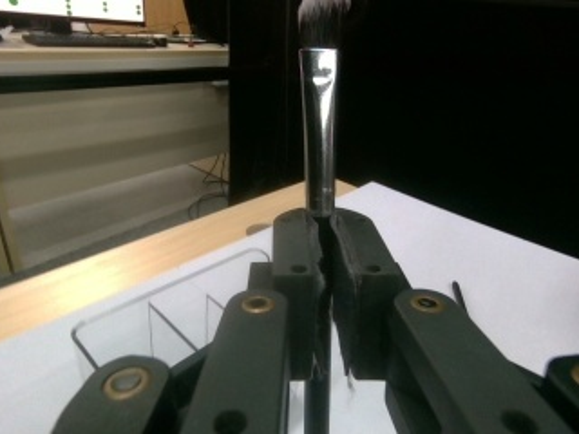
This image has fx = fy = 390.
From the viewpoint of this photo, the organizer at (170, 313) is 234 millimeters away.
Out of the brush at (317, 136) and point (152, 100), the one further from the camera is point (152, 100).
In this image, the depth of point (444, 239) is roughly 531 millimeters.
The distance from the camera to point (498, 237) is 550 millimeters.
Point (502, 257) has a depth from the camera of 505 millimeters.
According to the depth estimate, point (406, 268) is 459 millimeters from the camera.
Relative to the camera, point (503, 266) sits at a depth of 485 millimeters.
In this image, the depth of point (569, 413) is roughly 52 millimeters.
